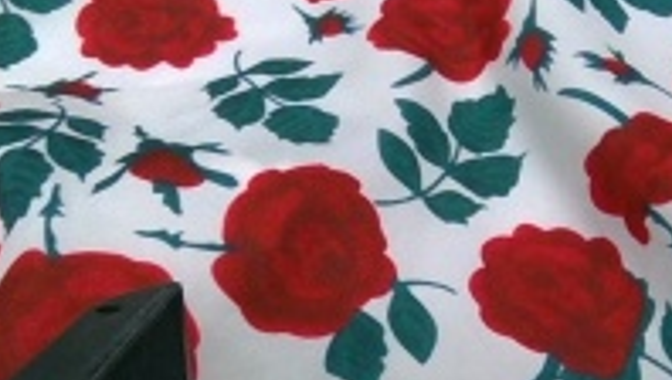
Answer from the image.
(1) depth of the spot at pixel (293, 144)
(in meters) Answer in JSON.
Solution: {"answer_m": 0.146}
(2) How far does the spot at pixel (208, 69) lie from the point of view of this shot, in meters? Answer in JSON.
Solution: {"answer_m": 0.180}
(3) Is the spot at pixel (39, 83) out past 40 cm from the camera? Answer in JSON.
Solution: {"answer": false}
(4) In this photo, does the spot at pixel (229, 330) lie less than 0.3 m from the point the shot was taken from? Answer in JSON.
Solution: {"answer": true}
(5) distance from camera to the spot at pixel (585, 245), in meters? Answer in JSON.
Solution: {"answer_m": 0.126}
